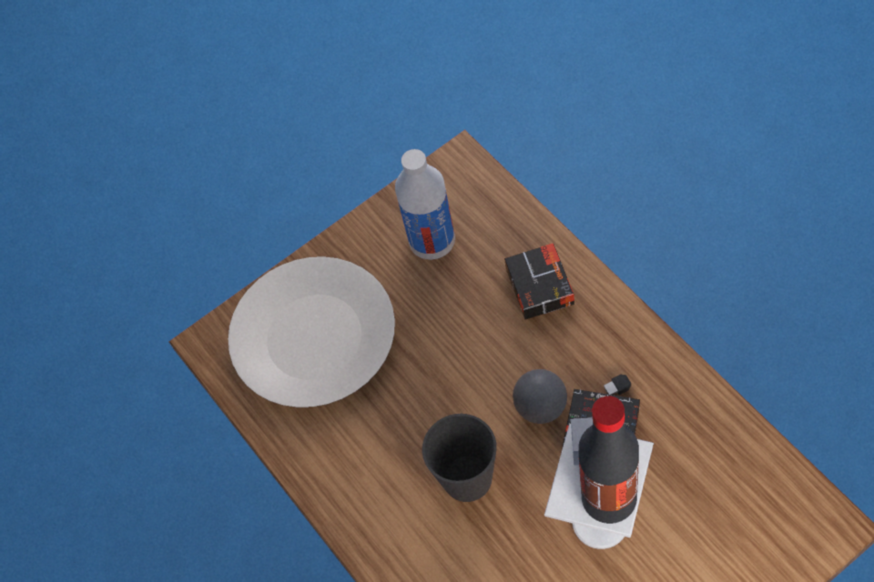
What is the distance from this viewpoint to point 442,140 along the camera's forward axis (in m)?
2.79

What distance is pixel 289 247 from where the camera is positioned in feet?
8.87

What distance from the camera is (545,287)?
170.6cm

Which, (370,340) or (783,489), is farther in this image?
(370,340)

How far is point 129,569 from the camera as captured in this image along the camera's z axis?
2.41 meters

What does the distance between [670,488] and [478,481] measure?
0.779 feet

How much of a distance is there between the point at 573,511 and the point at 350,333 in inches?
17.21

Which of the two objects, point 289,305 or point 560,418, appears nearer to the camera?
point 560,418

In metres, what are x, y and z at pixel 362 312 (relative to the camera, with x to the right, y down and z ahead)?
(-0.097, 0.028, 1.745)

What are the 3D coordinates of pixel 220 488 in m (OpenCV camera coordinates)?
(-0.400, 0.366, 2.463)

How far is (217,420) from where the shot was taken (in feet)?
8.31

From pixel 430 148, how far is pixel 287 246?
1.197ft

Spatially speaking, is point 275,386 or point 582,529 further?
point 275,386

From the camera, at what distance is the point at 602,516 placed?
1409 millimetres

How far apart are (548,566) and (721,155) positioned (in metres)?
1.35

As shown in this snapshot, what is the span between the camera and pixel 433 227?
1.71 meters

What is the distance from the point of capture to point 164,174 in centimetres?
282.9
